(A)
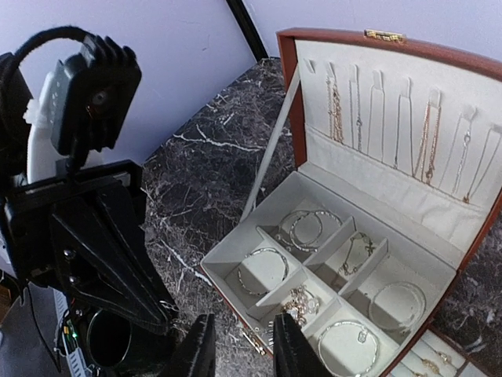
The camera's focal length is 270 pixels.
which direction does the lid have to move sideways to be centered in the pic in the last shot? Left
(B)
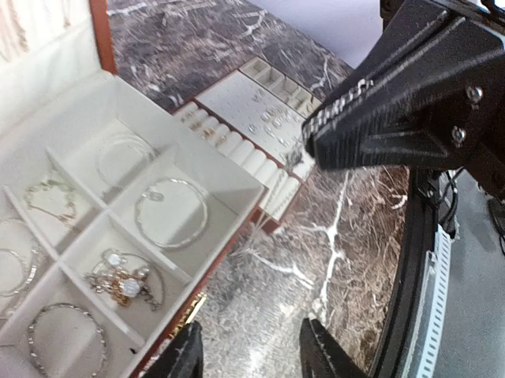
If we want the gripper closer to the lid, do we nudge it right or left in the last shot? Left
